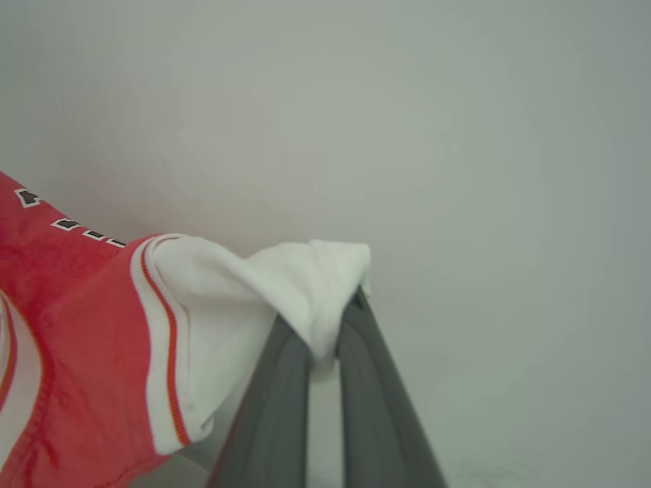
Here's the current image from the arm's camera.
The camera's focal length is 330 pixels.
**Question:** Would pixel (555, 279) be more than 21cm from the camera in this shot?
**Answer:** Yes.

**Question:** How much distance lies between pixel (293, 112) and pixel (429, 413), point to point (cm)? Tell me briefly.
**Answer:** Between pixel (293, 112) and pixel (429, 413), the distance is 40.5cm.

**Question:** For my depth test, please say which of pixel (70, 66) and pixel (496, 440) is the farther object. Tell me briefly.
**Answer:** Of pixel (70, 66) and pixel (496, 440), the one with the larger depth is pixel (496, 440).

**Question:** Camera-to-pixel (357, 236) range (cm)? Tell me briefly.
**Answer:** From the viewpoint of this photo, pixel (357, 236) is 33.2cm away.

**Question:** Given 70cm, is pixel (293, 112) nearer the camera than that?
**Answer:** Yes.

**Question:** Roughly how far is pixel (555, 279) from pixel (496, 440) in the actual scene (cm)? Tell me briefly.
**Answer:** The segment joining pixel (555, 279) and pixel (496, 440) has a length of 26.1cm.

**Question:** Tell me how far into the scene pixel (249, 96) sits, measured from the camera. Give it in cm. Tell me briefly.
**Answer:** The distance from the camera to pixel (249, 96) is 28.7cm.

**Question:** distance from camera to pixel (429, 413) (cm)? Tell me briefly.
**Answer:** In this image, the depth of pixel (429, 413) is roughly 43.6cm.

